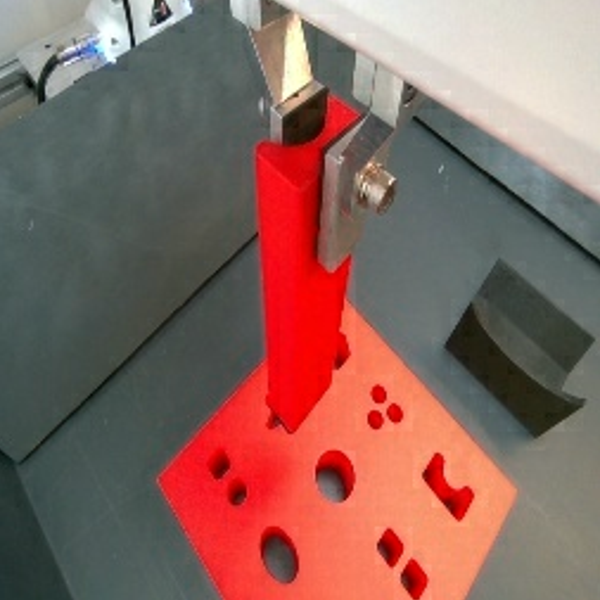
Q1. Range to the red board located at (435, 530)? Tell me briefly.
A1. 31.7 cm from the camera.

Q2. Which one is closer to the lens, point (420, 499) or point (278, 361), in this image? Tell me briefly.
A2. Point (278, 361) is closer to the camera.

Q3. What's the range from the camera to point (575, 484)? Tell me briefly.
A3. About 38.6 cm.

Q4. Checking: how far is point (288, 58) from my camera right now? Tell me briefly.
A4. Around 12.1 cm.

